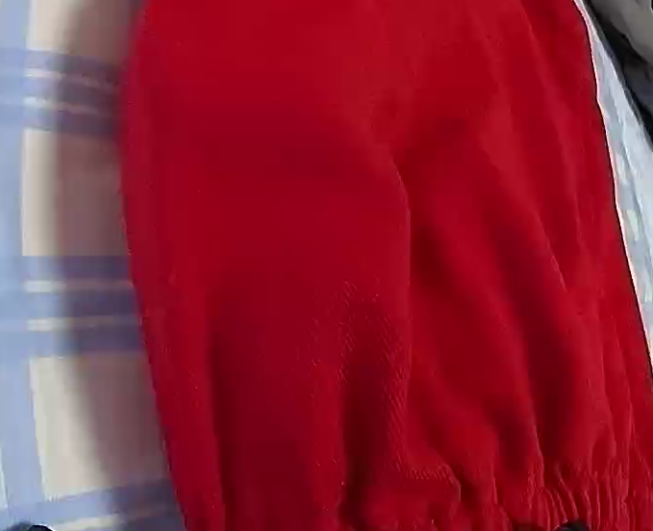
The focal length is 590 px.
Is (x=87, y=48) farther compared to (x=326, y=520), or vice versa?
(x=87, y=48)

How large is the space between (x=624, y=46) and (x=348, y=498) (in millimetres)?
657

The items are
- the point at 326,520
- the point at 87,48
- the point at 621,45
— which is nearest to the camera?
the point at 326,520

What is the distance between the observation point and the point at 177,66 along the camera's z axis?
109 millimetres

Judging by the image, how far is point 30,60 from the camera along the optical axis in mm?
111

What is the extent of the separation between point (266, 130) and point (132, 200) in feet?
0.09

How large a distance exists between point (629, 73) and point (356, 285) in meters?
0.62

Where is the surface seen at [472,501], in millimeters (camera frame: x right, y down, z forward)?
(30, 46, 111)

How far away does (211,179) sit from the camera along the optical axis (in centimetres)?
10.9

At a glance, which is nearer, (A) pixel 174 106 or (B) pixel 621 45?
(A) pixel 174 106

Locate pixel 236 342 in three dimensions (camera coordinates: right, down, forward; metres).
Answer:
(-0.016, 0.014, 0.105)

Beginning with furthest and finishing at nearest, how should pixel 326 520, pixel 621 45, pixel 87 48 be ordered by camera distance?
pixel 621 45
pixel 87 48
pixel 326 520

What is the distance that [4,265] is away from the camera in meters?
0.10

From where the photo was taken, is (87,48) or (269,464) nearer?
(269,464)

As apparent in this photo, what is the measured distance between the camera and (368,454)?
0.10 metres

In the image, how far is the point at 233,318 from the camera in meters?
0.10

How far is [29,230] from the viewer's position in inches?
4.08

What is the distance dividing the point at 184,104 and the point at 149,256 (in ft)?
0.10

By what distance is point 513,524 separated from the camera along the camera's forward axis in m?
0.11

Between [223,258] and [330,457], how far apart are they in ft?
0.13

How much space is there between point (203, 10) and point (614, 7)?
0.60m

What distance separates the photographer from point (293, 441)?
100 mm

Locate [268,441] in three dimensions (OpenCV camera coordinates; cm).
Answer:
(-1.0, 3.1, 10.1)
